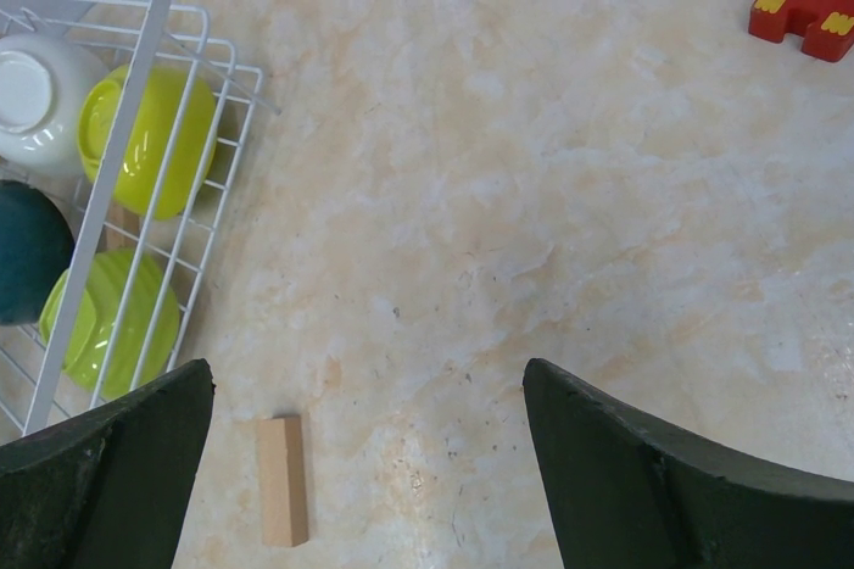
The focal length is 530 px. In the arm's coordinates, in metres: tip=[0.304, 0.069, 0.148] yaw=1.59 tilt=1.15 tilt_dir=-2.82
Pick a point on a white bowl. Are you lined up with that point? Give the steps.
White bowl: at (34, 73)
Going straight down, the gripper lands at: (524, 381)
Error right in the picture ≈ -0.316 m
Error up in the picture ≈ 0.222 m
Picture right, in the arm's axes = (cos(yaw), sin(yaw)) = (cos(1.59), sin(1.59)) = (-0.019, 1.000)
Picture up, in the arm's axes = (-sin(yaw), cos(yaw)) = (-1.000, -0.019)
Move = error right * picture right + error up * picture up = -0.316 * (-0.019, 1.000) + 0.222 * (-1.000, -0.019) = (-0.216, -0.320) m
New position = tip + move = (0.304, 0.069) + (-0.216, -0.320) = (0.088, -0.251) m
Distance to move = sqrt((-0.216)^2 + (-0.320)^2) = 0.386 m
Lined up (within 0.02 m)? 0.386 >= 0.02, so no
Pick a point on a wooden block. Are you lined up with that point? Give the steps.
Wooden block: at (279, 431)
Going straight down, the gripper lands at: (524, 381)
Error right in the picture ≈ -0.148 m
Error up in the picture ≈ -0.029 m
Picture right, in the arm's axes = (cos(yaw), sin(yaw)) = (cos(1.59), sin(1.59)) = (-0.019, 1.000)
Picture up, in the arm's axes = (-sin(yaw), cos(yaw)) = (-1.000, -0.019)
Move = error right * picture right + error up * picture up = -0.148 * (-0.019, 1.000) + (-0.029) * (-1.000, -0.019) = (0.032, -0.147) m
New position = tip + move = (0.304, 0.069) + (0.032, -0.147) = (0.336, -0.078) m
Distance to move = sqrt(0.032^2 + (-0.147)^2) = 0.150 m
Lined up (within 0.02 m)? 0.150 >= 0.02, so no
